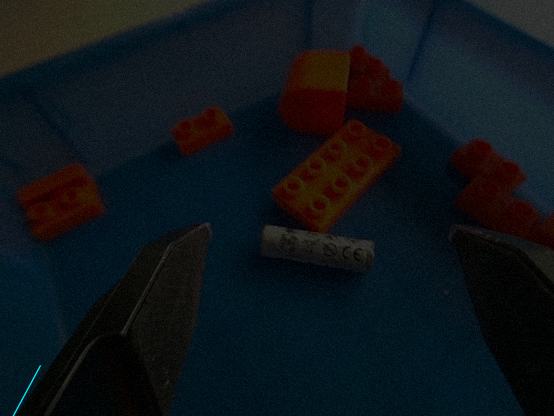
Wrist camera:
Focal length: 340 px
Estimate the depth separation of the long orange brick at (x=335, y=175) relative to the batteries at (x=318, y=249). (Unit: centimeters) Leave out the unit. 2.5
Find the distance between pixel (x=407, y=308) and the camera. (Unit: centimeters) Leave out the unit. 15.0
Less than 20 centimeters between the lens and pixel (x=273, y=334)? Yes.
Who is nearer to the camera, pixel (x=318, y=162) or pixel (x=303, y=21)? pixel (x=318, y=162)
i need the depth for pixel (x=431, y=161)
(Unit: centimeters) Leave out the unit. 19.1
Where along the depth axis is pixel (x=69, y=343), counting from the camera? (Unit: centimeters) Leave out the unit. 5.6
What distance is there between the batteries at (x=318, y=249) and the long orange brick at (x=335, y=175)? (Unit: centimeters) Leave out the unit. 4.5
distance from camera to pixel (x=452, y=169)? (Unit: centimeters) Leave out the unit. 18.7
